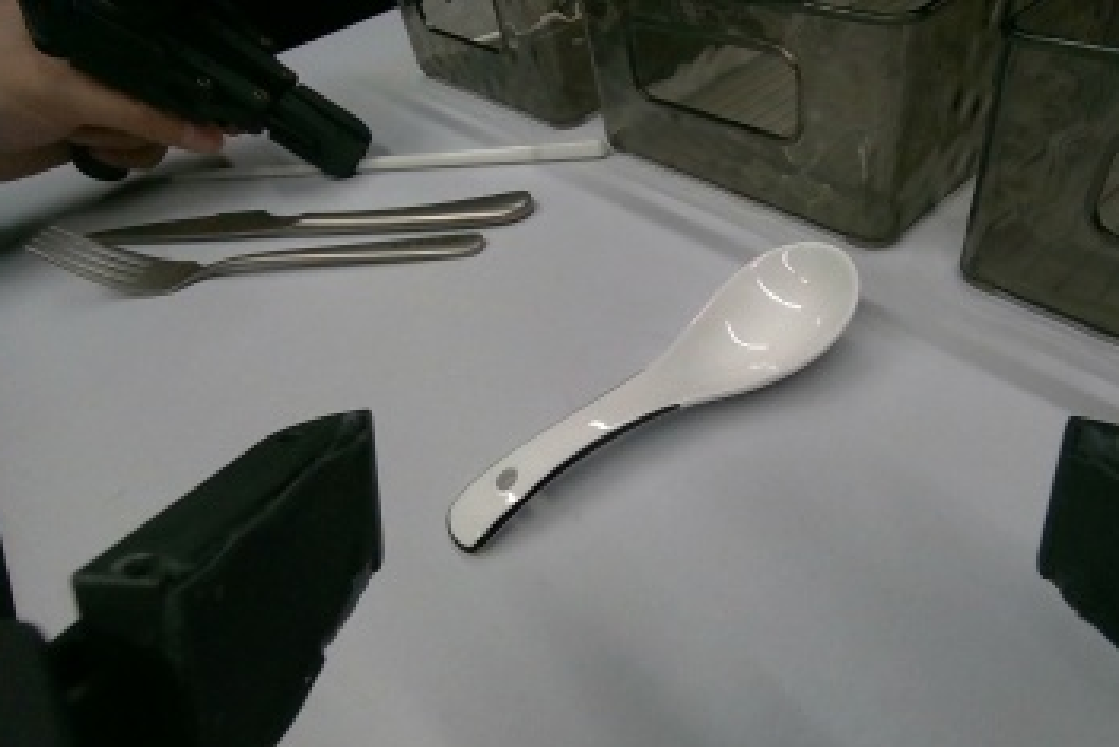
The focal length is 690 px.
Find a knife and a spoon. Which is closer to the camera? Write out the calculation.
Knife: at (487, 211), depth ≈ 29.0 cm
Spoon: at (770, 322), depth ≈ 20.8 cm
Compare the depths: 20.8 < 29.0
Closer to the camera: spoon
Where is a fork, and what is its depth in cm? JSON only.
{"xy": [141, 274], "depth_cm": 30.0}
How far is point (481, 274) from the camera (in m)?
0.27
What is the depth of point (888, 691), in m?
0.14
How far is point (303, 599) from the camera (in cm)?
6.9
